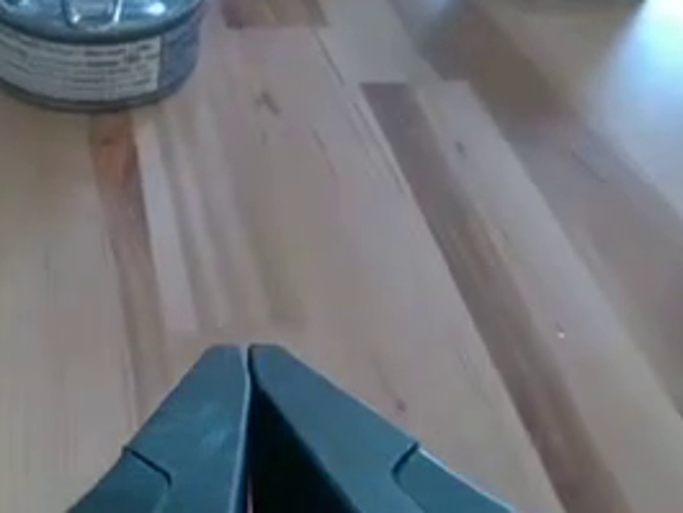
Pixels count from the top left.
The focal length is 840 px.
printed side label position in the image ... (73, 68)
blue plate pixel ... not in view
